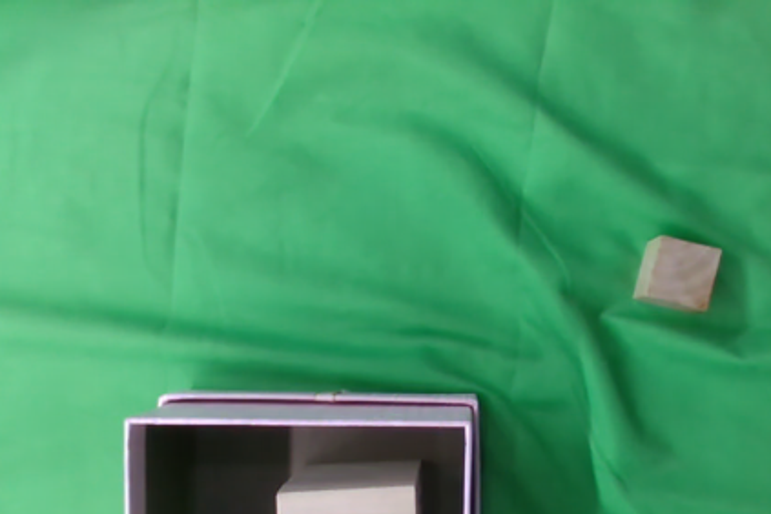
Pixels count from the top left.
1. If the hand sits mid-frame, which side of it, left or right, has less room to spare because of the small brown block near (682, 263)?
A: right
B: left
A
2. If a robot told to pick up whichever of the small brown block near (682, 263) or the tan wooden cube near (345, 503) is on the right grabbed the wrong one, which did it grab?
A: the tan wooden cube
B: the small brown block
A
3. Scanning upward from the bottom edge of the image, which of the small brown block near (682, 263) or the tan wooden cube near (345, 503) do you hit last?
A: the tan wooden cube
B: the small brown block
B
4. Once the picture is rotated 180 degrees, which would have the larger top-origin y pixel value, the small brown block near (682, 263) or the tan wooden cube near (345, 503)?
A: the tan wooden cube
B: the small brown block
B
